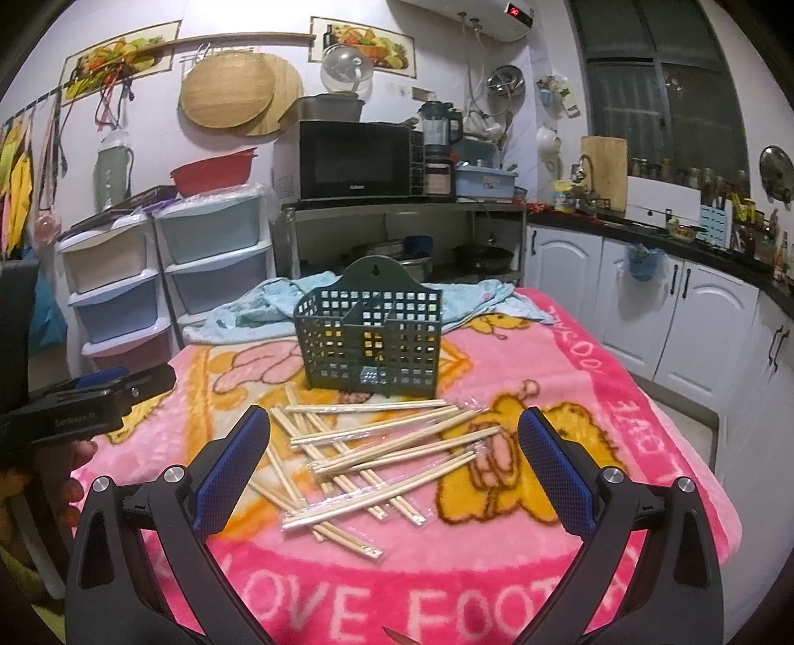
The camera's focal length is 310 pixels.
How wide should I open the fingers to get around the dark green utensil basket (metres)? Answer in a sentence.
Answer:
The dark green utensil basket measures 0.177 meters across.
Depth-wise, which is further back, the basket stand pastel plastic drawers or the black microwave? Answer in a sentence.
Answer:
As for the basket stand pastel plastic drawers and the black microwave, the farther away is the black microwave.
